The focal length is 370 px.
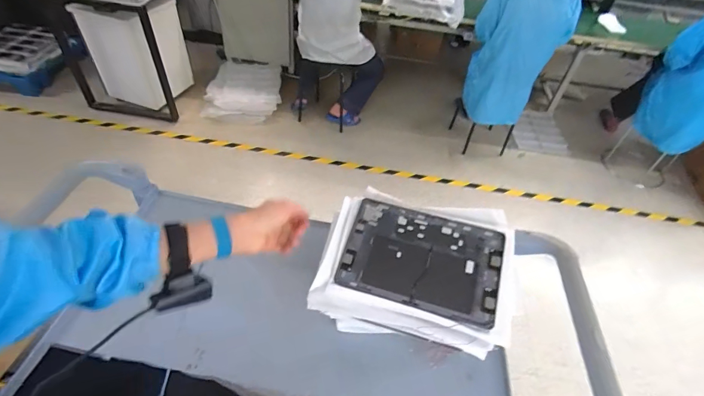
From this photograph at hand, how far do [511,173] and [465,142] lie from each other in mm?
342

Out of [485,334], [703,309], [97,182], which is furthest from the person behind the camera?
[703,309]

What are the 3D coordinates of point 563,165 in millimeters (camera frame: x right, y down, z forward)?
(1325, -201, 2335)

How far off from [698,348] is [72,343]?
2.288 meters

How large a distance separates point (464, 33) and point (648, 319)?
1854 mm

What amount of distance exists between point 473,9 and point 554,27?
0.699m

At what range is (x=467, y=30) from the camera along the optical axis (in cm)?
230.0

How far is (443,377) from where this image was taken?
0.641 metres

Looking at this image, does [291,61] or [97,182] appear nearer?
[97,182]

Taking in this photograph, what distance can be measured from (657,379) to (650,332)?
0.280 meters

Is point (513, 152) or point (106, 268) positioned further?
point (513, 152)

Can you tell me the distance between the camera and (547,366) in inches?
57.99

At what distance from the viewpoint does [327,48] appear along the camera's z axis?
6.594 ft

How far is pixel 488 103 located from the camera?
7.066 feet

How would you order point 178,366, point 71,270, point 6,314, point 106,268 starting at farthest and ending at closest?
point 178,366 > point 106,268 > point 71,270 > point 6,314

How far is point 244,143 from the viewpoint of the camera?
2.198 m

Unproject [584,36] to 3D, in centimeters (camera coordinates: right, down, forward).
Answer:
(132.2, -92.1, 212.0)

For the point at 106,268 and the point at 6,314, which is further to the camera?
the point at 106,268

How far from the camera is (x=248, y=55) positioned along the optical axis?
2596 millimetres

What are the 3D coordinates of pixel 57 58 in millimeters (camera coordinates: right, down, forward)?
(-1728, -819, 2186)

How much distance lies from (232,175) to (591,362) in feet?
6.409

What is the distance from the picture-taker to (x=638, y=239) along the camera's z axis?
199.9cm

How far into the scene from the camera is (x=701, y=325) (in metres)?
1.734
